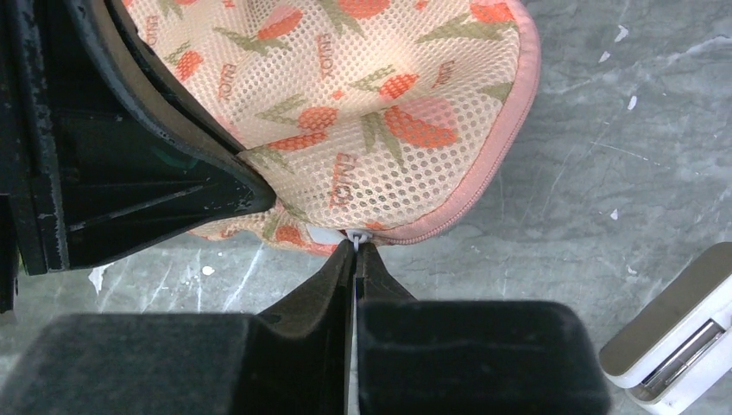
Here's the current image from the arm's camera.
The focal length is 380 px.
Is point (604, 354) nearer the camera than point (438, 107) is? True or false?
false

I need the actual distance from point (604, 354) to point (415, 52), not the on-screen one. (Unit: cm)
21.1 cm

Find the distance between point (147, 280) and the camera. (Unit: cm)
26.6 cm

Camera-to-point (623, 113) range? (Unit: cm)
22.1 cm

Please estimate how far point (438, 107) lies from point (623, 113). (Unit: cm)
15.7 cm

Say whether point (664, 171) sits closer to the lens than point (427, 306) does. True or false?
false

